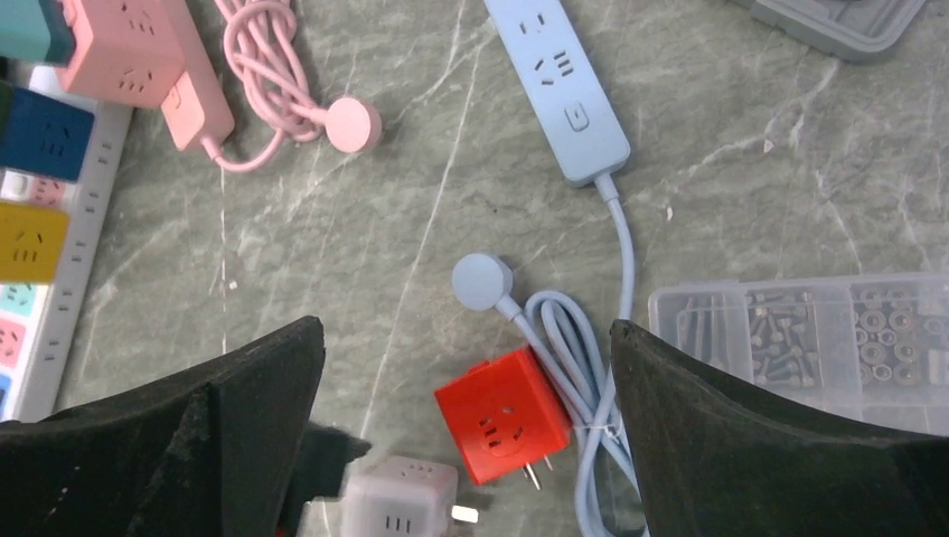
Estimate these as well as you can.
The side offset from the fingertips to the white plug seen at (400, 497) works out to 0.04 m left.
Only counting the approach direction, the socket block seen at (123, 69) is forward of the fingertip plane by 0.24 m.
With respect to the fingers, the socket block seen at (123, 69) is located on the left.
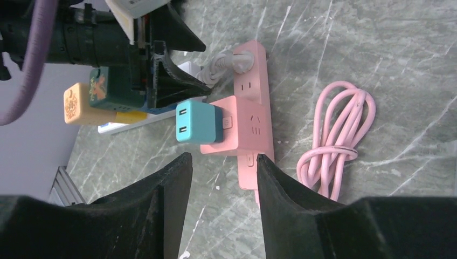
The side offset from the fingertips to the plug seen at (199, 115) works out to 0.03 m left.
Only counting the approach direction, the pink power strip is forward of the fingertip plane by 0.10 m.
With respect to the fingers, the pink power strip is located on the right.
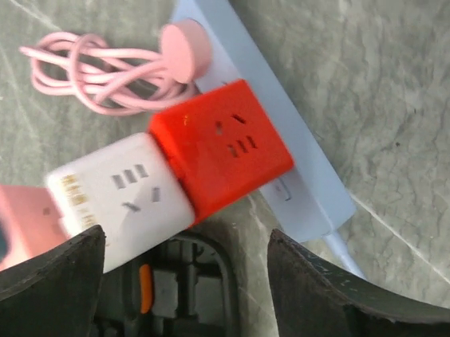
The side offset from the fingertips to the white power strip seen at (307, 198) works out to 0.07 m right.
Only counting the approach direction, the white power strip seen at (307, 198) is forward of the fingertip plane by 0.04 m.
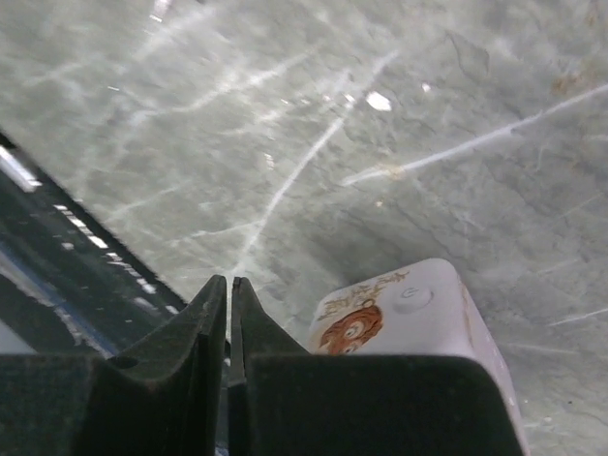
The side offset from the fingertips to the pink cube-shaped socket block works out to 0.06 m right.
